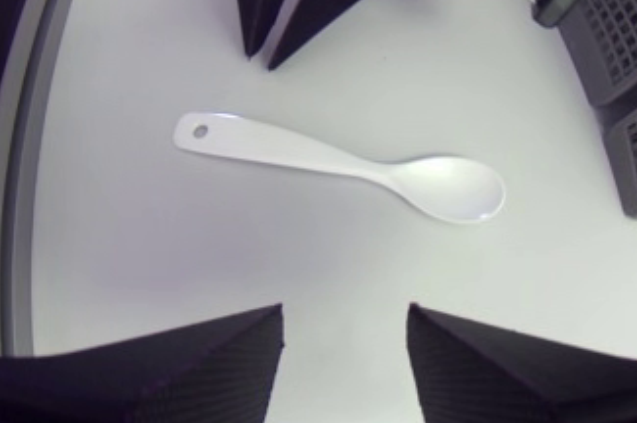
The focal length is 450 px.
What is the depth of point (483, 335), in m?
0.093
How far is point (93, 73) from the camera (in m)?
0.169
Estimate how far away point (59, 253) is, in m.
0.145
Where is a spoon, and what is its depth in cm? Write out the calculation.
Position in the image: (349, 173)
Edge pixels: (172, 137), (504, 199)
Span in pixels = sqrt((504 - 172)**2 + (199 - 137)**2) = 338 px
Real span ~ 13.9 cm
Depth = focal length * real span / span in pixels = 450 * 13.9 / 338 = 18.5 cm
